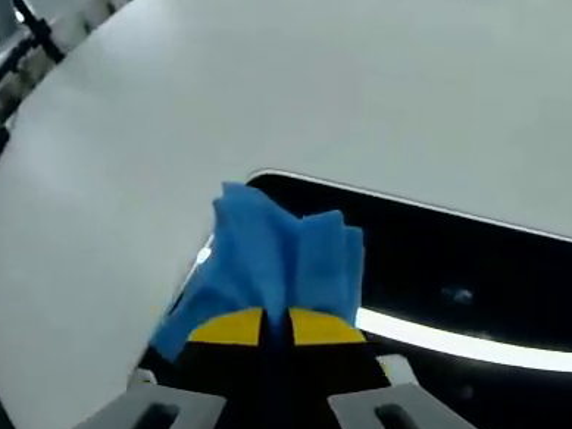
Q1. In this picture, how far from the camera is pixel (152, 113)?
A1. Around 10.0 in.

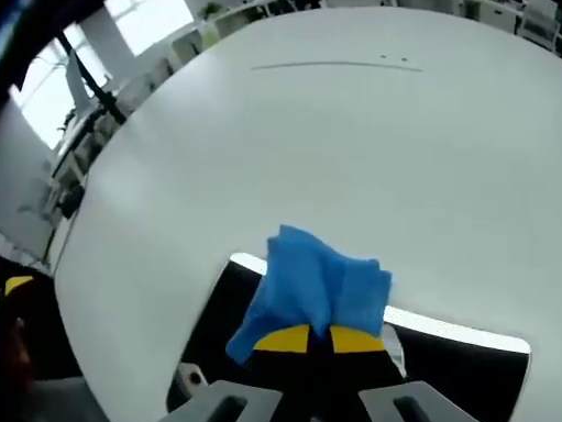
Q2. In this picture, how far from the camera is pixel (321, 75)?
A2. Around 11.4 in.

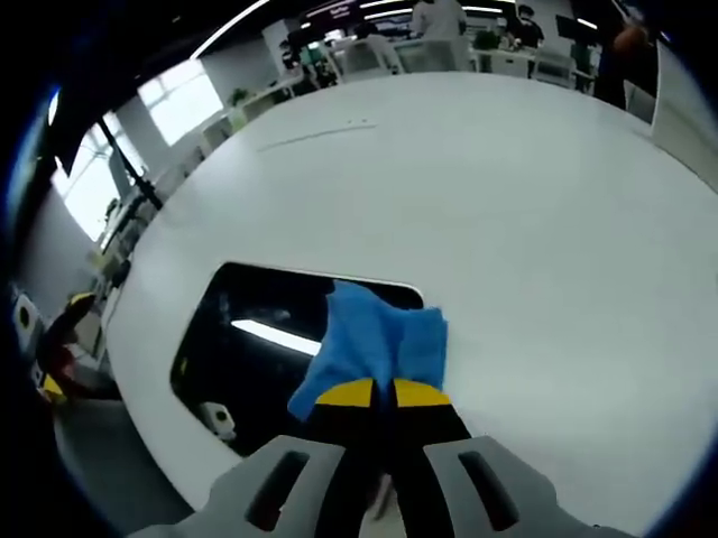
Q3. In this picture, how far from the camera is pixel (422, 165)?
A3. Around 9.8 in.

